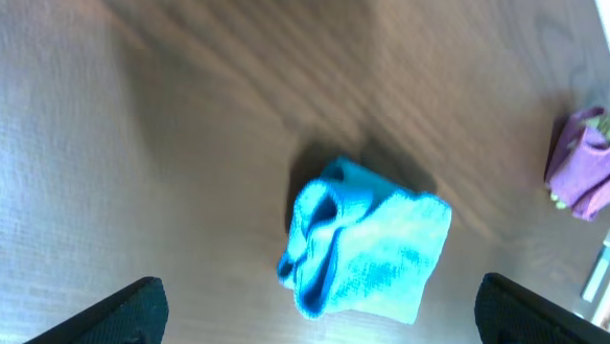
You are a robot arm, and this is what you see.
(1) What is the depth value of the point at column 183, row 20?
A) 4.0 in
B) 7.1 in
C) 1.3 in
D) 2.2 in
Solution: B)
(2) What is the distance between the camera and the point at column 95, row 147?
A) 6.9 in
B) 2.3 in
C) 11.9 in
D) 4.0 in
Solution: A)
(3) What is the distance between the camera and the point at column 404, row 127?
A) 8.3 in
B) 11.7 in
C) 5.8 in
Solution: B)
